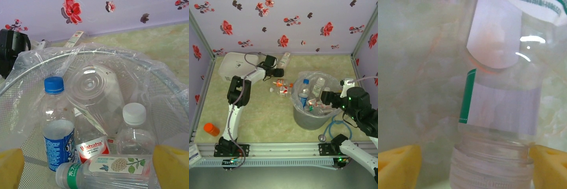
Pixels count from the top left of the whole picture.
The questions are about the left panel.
Operator: State the lateral offset of the bin @ x=5, y=113 with respect to the gripper tips.
a) left by 123 mm b) right by 123 mm
Robot: a
Operator: What is the depth gap between the gripper fingertips and the bin @ x=5, y=113, along the approach direction only?
a) 129 mm b) 220 mm
Robot: a
